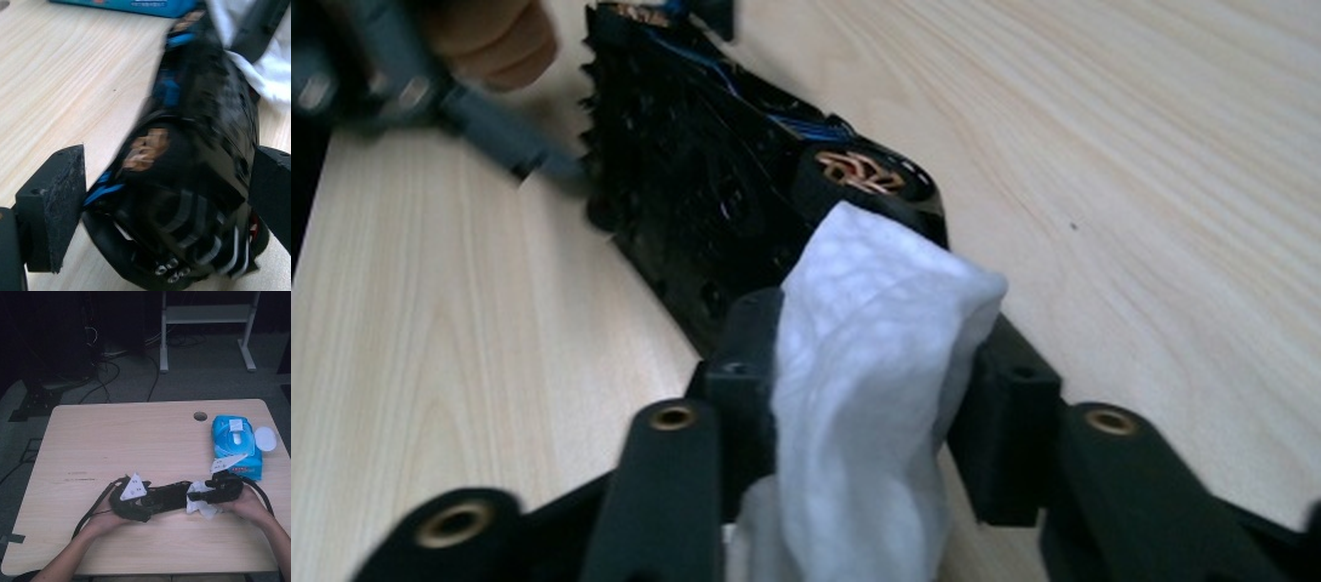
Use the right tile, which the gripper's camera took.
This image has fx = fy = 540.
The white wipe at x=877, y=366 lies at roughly 7 cm from the camera.
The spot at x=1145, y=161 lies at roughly 15 cm from the camera.
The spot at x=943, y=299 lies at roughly 8 cm from the camera.
